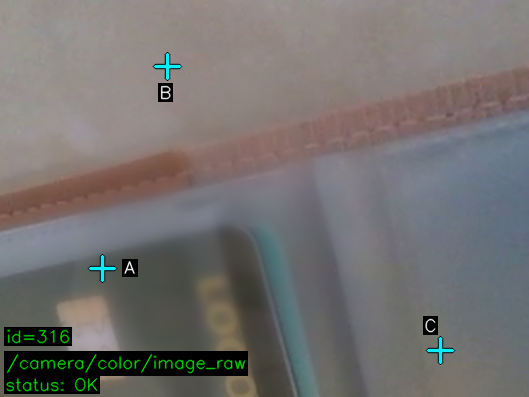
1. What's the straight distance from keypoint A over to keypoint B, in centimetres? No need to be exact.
3 cm
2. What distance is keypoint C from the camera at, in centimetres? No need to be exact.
8 cm
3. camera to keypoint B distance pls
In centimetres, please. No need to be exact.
10 cm
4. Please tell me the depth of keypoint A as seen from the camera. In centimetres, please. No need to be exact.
10 cm
